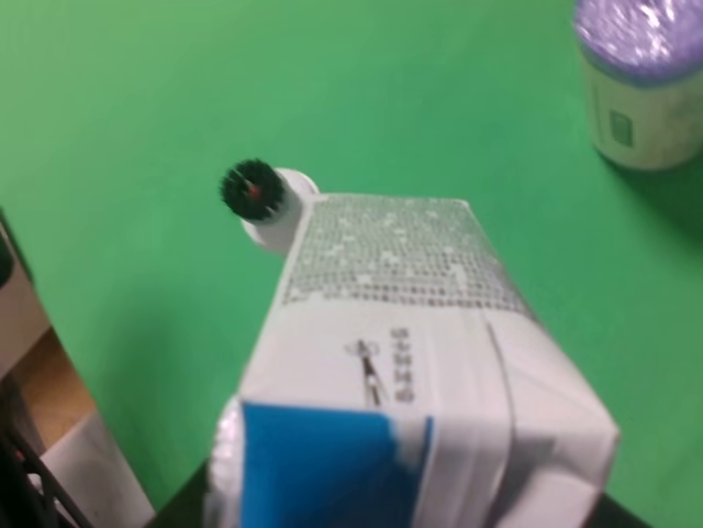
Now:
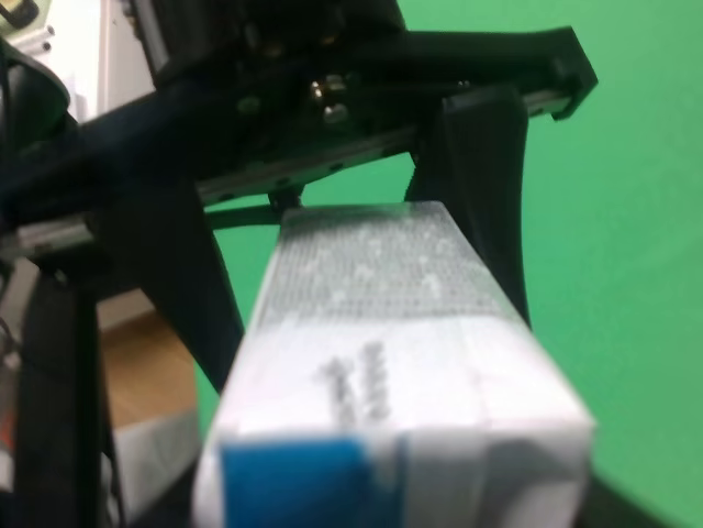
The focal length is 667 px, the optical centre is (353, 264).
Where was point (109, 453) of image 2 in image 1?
[35, 471]
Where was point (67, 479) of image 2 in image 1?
out of view
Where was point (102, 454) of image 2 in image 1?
[25, 474]
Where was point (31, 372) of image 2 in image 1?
out of view
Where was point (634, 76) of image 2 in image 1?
out of view
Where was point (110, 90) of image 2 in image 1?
out of view
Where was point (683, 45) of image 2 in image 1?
out of view
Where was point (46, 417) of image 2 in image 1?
out of view
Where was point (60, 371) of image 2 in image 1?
out of view
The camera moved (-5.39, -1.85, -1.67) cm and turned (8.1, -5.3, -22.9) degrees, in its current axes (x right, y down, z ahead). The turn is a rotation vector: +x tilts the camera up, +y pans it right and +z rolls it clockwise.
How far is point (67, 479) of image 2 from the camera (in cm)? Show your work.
Match in image 1: out of view, so can't triangulate
Depth ≈ 43.1 cm
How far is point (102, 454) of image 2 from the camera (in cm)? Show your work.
Match in image 1: (25, 474)
Lens distortion: small
With the camera's turn undone = (25, 474) rotated by (-8.1, 5.3, 22.9) degrees = (13, 433)
Disparity in x = 13 − 102 = -89 px
Pixels from centre = 13 − 353 = -340 px
Depth = (focal length × move right − pixels from centre × move ahead) ÷ disparity = (667 × (-5.39) − (-340) × (-1.67)) ÷ (-89) = (-3595.13 − 567.8) ÷ (-89) = -4162.93 ÷ (-89) = 46.8 cm
